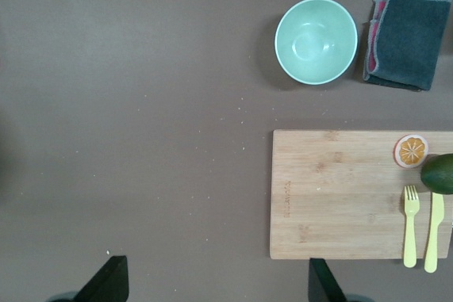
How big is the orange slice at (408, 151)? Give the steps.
Physical span ≈ 5.6 cm
Opposite edges: (394, 151), (428, 151)
Span in the image = 428 - 394 = 34 px
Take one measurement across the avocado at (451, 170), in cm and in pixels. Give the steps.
Physical span ≈ 6.4 cm
Opposite edges: (451, 153), (451, 193)
Span in the image = 193 - 153 = 40 px
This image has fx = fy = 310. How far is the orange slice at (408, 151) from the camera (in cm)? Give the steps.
Distance = focal length * physical span / span in the image = 310 * 5.6 / 34 = 51.1 cm
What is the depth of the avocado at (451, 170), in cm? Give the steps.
Distance = focal length * physical span / span in the image = 310 * 6.4 / 40 = 49.6 cm
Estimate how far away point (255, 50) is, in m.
0.495
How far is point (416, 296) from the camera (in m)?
0.596
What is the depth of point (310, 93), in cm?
51.1
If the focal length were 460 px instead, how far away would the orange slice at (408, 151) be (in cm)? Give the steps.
Distance = focal length * physical span / span in the image = 460 * 5.6 / 34 = 75.8 cm
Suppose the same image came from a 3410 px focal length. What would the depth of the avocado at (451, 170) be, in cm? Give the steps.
Distance = focal length * physical span / span in the image = 3410 * 6.4 / 40 = 545.6 cm
